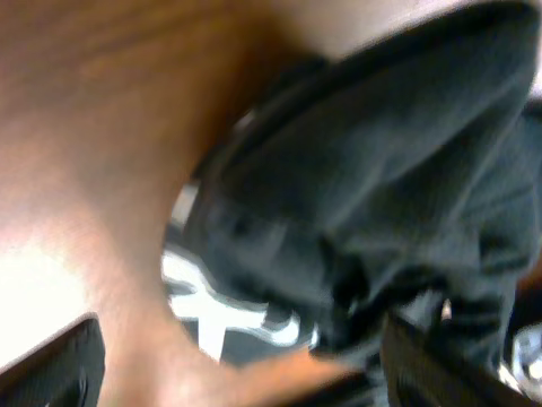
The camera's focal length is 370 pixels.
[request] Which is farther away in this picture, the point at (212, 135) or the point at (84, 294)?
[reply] The point at (84, 294)
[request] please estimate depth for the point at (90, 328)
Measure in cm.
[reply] 8.5cm
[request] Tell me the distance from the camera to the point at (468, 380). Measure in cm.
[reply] 6.4cm
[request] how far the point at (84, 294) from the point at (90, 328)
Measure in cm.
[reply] 16.0cm
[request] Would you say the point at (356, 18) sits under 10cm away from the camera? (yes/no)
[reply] No
